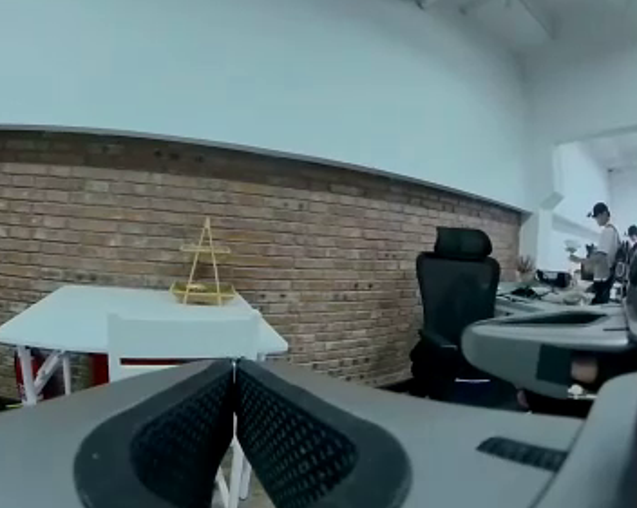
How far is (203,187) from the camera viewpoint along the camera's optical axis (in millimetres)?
1110

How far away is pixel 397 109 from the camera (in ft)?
4.834

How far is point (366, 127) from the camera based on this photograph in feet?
4.499

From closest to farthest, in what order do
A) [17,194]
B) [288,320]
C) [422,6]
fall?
[17,194]
[288,320]
[422,6]

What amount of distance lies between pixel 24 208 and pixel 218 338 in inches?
41.64

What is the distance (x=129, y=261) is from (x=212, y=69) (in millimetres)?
924

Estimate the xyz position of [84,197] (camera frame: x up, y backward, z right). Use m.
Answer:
(0.224, -0.846, -0.960)

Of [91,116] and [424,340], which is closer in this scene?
[91,116]

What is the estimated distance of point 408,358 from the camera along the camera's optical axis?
1899 millimetres

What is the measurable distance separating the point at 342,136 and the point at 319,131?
13.3cm

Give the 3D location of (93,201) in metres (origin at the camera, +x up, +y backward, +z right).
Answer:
(0.210, -0.869, -0.924)

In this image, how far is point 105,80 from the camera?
732 mm

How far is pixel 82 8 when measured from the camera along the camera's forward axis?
0.604m

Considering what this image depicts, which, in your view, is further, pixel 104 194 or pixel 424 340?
pixel 424 340

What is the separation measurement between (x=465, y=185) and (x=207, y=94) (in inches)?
66.73

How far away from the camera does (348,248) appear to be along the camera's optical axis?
1536 millimetres

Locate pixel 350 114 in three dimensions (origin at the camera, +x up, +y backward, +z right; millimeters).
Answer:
(690, -1315, 187)

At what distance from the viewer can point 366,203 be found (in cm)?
156.9

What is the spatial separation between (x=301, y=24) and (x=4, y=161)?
5.214ft

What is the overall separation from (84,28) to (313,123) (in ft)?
3.741

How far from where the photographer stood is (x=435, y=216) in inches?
73.95

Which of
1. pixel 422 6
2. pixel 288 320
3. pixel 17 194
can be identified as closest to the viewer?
pixel 17 194
